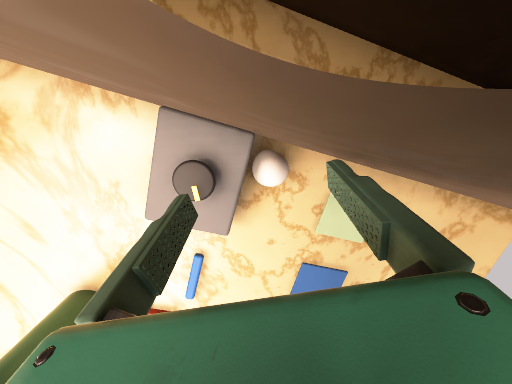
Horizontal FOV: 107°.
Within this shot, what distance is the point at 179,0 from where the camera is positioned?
19.3cm

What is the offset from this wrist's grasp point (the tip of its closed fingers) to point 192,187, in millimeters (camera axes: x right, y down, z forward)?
(-71, -4, 66)

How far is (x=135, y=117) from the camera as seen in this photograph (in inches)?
9.89

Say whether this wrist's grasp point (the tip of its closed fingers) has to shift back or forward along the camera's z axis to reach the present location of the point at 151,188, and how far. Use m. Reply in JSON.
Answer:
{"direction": "forward", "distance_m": 0.083}

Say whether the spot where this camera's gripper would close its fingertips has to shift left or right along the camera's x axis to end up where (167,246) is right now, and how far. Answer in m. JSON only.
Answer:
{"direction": "left", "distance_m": 0.052}

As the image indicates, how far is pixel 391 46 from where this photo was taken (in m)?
0.213

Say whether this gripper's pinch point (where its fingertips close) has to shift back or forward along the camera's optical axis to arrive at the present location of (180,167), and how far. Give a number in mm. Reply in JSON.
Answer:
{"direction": "forward", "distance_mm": 61}

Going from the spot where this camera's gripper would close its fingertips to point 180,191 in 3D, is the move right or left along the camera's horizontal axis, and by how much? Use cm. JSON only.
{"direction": "left", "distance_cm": 8.6}

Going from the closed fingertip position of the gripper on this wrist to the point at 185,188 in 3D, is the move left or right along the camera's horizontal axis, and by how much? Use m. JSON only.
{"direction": "left", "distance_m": 0.080}

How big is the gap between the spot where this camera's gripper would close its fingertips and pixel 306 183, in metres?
0.169

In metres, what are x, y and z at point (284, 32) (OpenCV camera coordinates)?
(0.031, -0.173, 0.207)

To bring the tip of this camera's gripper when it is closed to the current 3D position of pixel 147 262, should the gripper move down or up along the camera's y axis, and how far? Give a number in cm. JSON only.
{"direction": "down", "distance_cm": 3.5}

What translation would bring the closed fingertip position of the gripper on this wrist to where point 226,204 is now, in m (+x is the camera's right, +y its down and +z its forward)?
(-0.038, 0.017, 0.097)

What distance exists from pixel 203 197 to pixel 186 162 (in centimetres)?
4.3

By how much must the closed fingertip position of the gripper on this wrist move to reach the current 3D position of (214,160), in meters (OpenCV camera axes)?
(-0.050, -0.036, 0.080)

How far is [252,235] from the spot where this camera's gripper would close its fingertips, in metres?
0.183

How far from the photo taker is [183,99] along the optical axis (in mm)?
76

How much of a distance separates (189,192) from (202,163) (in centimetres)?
3.7

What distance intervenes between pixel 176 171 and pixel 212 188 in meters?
0.043

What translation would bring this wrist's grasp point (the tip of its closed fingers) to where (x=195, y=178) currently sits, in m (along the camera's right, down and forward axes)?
(-0.068, -0.014, 0.066)
